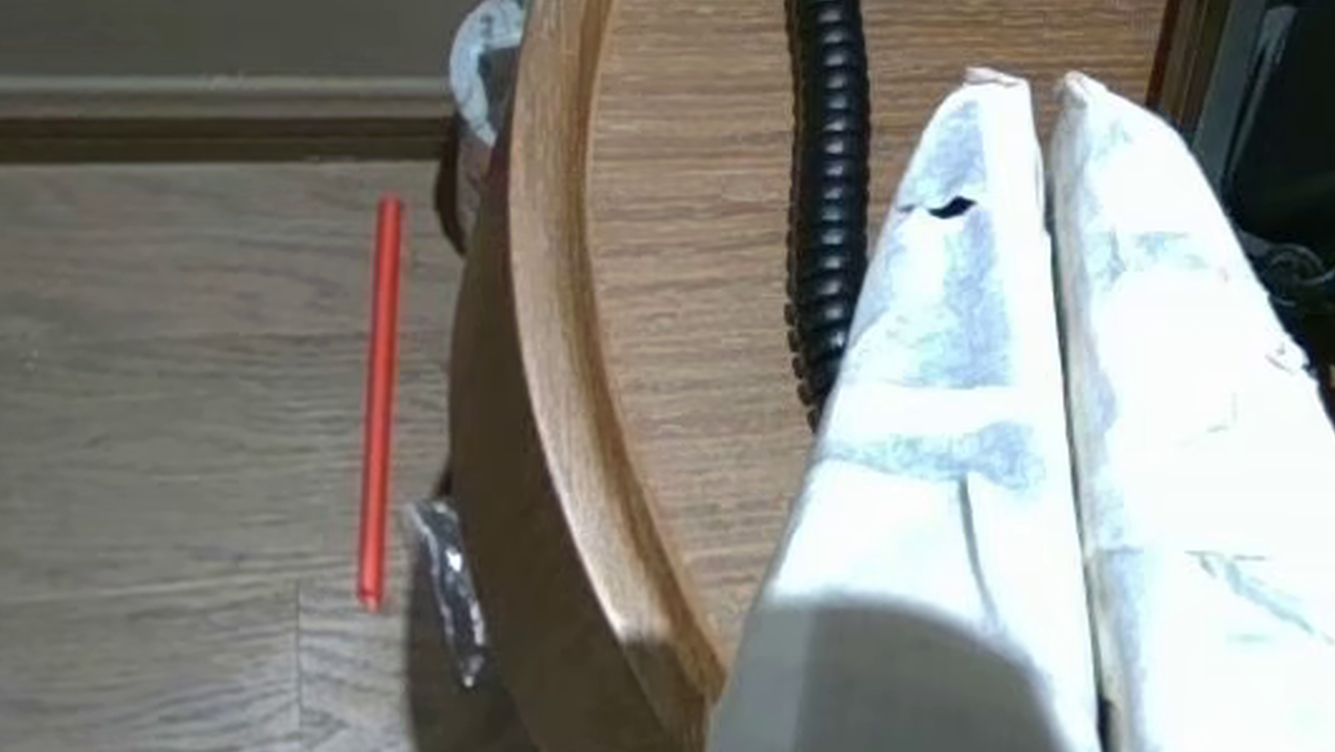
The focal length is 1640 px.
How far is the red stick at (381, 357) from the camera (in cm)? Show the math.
Physical size ≈ 23.7 cm
Edge pixels: (369, 609), (390, 198)
Apparent size = √((390 - 369)² + (609 - 198)²) = 412 px
Distance = focal length · physical size / apparent size = 1640 · 23.7 / 412 = 94.3 cm
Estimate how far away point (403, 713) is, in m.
0.819
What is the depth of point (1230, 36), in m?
0.349
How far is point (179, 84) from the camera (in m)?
0.856
